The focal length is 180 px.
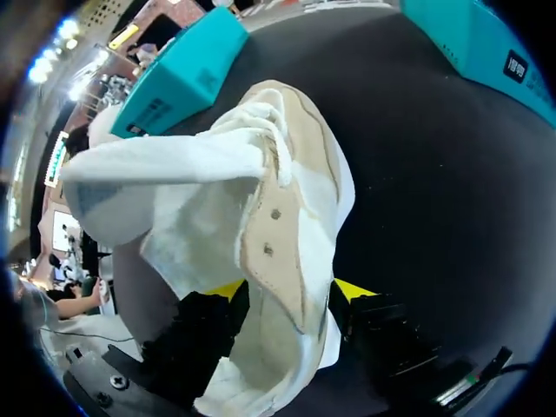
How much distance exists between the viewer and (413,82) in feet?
0.459

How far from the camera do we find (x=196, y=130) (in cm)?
27.5

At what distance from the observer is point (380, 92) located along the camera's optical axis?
15.6 cm

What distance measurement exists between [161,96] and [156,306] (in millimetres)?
406

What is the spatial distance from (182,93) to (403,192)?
0.355 meters

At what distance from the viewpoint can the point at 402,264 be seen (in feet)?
0.421

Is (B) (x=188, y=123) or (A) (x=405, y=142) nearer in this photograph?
(A) (x=405, y=142)

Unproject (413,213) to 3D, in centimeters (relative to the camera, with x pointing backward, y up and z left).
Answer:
(-13.1, 0.0, -10.5)

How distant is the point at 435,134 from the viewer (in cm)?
12.7

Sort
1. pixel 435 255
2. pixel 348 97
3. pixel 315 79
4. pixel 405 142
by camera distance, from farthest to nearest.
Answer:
pixel 315 79, pixel 348 97, pixel 405 142, pixel 435 255

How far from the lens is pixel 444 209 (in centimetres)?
11.8

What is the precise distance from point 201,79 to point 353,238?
13.41 inches

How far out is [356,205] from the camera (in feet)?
0.501

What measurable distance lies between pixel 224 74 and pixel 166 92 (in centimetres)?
12.5

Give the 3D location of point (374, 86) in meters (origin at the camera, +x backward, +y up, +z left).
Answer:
(-0.159, 0.149, -0.099)

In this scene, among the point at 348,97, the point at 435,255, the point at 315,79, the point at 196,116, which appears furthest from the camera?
the point at 196,116

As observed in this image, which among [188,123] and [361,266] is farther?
[188,123]

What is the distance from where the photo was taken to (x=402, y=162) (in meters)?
0.140

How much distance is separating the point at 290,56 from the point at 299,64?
0.129 feet

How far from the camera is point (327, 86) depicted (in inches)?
7.22

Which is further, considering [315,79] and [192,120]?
[192,120]

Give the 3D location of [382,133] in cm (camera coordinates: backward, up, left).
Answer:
(-15.1, 7.9, -9.1)
